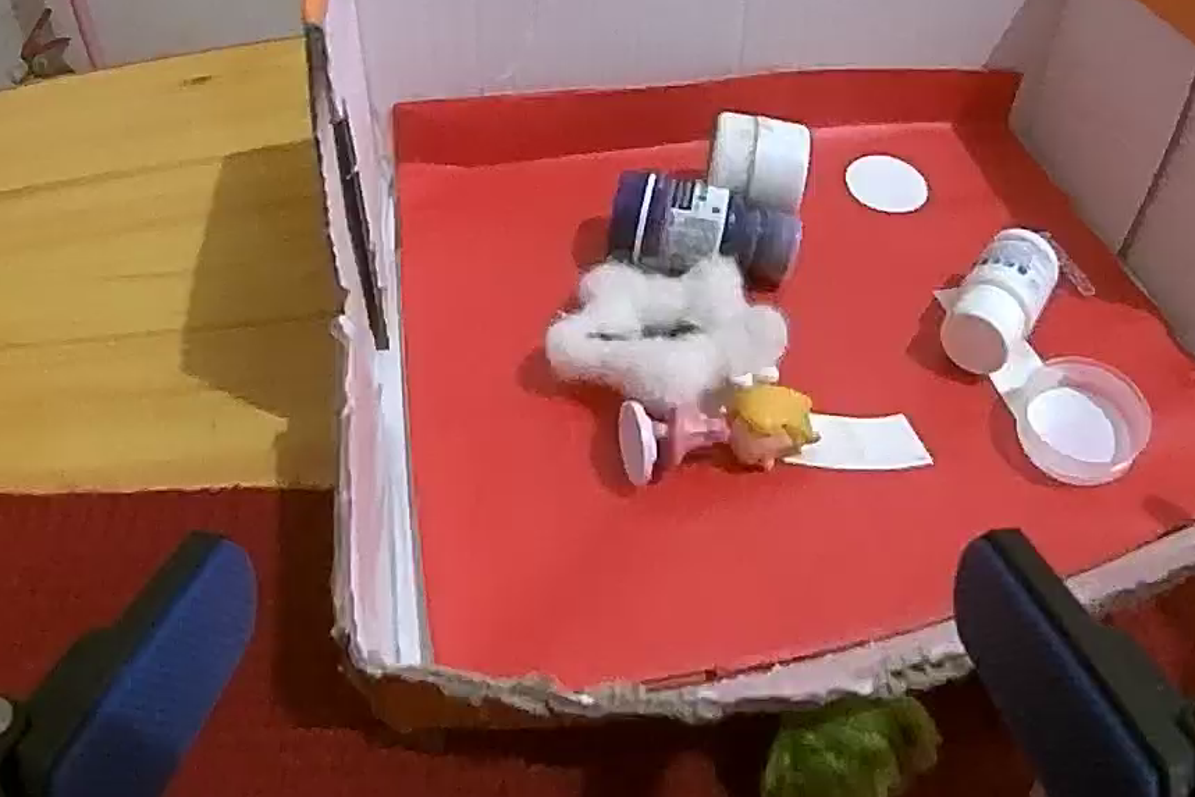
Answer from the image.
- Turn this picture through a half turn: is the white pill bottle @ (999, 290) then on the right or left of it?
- left
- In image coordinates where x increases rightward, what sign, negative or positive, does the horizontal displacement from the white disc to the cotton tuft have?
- negative
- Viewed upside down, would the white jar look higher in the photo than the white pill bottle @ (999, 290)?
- no
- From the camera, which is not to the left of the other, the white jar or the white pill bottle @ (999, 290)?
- the white pill bottle
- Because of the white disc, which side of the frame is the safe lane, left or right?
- left
